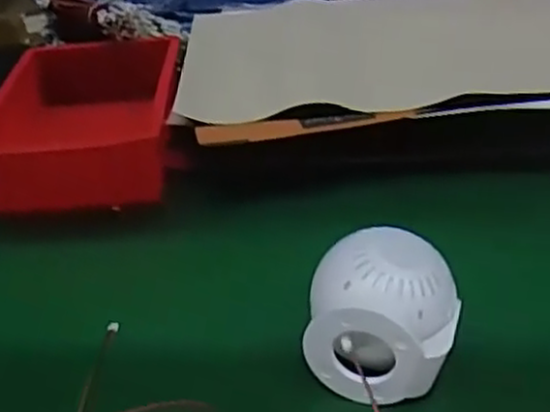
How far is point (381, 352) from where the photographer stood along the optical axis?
1.771ft

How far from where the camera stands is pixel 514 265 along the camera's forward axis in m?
0.90

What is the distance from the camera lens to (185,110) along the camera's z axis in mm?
802

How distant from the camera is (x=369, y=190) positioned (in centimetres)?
90.0

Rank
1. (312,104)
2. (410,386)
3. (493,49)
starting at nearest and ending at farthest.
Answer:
(410,386) < (312,104) < (493,49)

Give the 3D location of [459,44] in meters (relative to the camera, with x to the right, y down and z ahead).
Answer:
(0.216, -0.190, 0.898)

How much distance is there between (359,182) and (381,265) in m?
0.37

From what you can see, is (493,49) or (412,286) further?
(493,49)

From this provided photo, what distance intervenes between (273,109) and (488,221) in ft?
1.00

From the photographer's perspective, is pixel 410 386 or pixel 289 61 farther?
pixel 289 61

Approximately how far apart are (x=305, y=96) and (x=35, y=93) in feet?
1.25

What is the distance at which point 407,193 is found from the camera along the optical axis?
2.960 ft

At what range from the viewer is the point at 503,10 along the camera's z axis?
975 mm

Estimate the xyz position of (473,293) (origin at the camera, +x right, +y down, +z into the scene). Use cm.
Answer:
(23.4, 10.4, 90.5)

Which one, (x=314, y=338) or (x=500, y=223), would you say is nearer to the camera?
(x=314, y=338)

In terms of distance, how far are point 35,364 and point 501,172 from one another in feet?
2.25

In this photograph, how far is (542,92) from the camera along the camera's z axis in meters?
0.81

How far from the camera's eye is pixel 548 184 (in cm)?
88.3

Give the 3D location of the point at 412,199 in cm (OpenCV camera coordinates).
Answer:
(16.2, -0.7, 90.3)

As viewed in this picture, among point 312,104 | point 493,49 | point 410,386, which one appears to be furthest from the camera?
point 493,49

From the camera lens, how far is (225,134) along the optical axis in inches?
30.34

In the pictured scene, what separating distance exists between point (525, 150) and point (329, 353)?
44.9 centimetres

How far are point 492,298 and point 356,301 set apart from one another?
1.369ft
